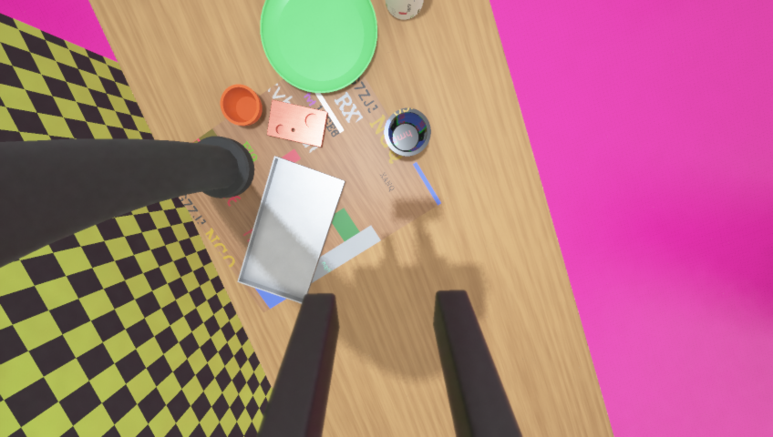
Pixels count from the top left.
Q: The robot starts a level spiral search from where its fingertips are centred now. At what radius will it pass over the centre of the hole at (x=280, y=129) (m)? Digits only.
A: 0.197
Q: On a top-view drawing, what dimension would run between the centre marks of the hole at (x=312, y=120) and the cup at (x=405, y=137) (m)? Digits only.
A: 0.138
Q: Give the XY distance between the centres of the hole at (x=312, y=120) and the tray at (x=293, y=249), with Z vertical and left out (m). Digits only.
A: 0.170
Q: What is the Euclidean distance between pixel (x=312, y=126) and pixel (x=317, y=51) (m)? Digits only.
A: 0.103
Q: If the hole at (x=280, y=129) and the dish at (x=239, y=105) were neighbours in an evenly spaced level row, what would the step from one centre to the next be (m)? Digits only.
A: 0.058
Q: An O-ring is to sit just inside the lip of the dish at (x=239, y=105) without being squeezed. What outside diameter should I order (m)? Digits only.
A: 0.047
